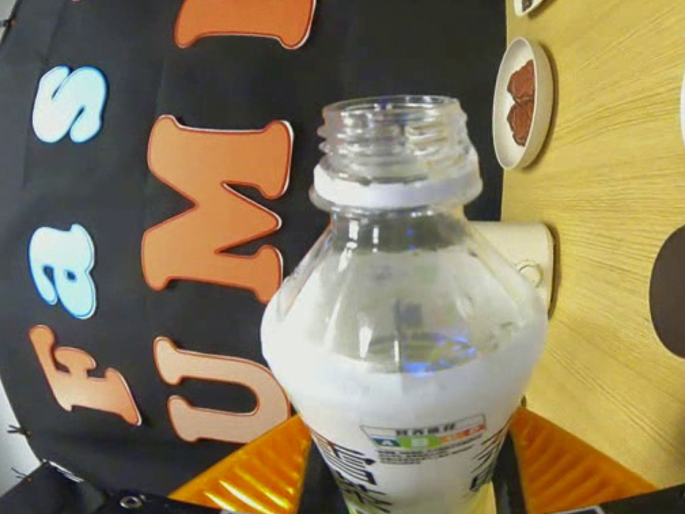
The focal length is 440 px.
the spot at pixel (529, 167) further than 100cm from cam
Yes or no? no
